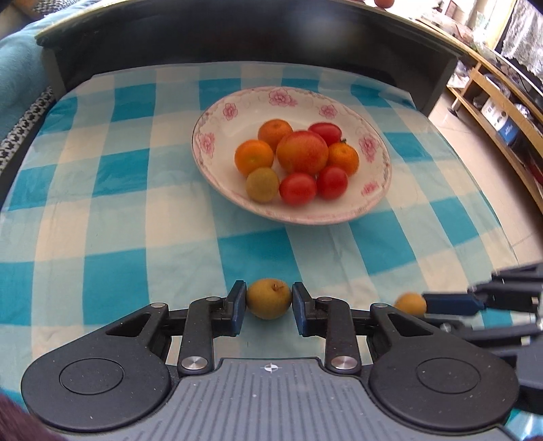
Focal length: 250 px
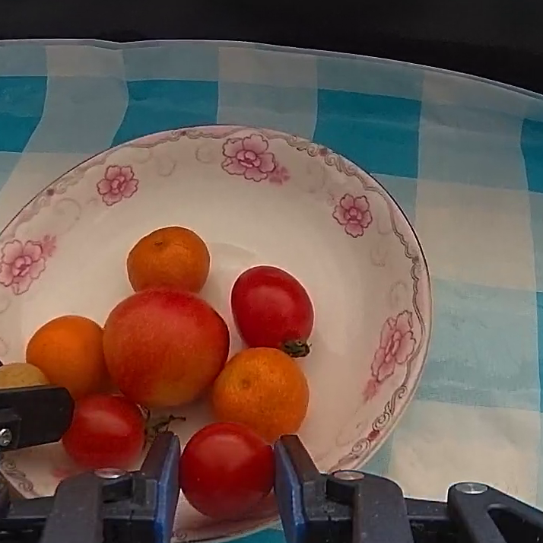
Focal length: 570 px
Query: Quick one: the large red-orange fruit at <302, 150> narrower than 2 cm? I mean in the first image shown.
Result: no
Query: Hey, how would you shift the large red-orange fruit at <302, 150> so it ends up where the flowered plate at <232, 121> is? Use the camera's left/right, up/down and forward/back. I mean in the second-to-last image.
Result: left: 6.5 cm, then up: 4.8 cm, then forward: 4.6 cm
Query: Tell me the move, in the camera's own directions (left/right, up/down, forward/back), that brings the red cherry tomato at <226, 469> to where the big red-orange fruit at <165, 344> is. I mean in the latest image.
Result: left: 2.0 cm, then up: 2.8 cm, then forward: 5.4 cm
